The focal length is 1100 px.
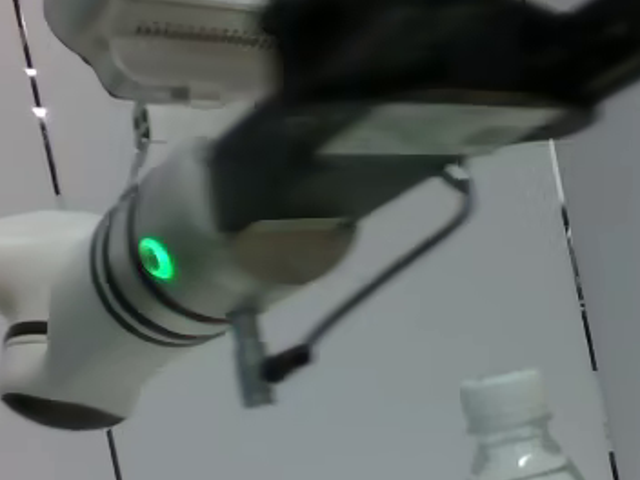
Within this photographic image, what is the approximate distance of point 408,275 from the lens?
35.28 inches

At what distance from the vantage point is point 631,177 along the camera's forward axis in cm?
84.1

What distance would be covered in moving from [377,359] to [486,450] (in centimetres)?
47.9

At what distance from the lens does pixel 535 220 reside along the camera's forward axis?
0.928 meters

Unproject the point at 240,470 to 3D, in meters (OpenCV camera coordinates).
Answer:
(-0.061, 0.178, 0.851)

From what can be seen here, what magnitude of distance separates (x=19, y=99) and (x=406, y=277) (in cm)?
32.0

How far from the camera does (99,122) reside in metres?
0.835

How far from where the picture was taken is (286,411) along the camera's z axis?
2.831ft

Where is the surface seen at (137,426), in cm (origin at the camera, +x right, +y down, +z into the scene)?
(-13.6, 14.0, 83.2)

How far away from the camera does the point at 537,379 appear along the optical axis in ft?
1.321

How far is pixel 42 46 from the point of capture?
0.828m

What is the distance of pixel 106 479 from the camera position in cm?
82.1

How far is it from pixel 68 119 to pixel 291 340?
9.17 inches

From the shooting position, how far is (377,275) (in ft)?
2.912

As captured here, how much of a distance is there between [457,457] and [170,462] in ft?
0.772

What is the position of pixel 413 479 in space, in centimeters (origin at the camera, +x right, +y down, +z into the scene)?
(7.6, 19.6, 88.8)
